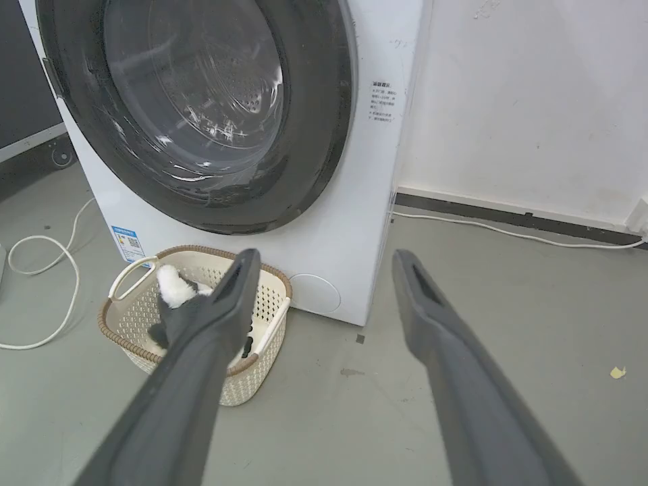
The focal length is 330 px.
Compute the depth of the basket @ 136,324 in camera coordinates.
The camera is 24.4 inches from the basket @ 136,324.
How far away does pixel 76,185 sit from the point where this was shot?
Around 45.8 inches.
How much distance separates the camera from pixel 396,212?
Around 42.0 inches.
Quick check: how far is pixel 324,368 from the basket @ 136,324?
Around 14.6 inches, point to point.
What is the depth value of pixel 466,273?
Somewhere near 34.2 inches.
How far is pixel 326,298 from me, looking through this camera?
About 26.2 inches.
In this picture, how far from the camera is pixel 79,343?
It's about 26.0 inches away.
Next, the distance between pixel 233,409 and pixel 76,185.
I get 42.0 inches.
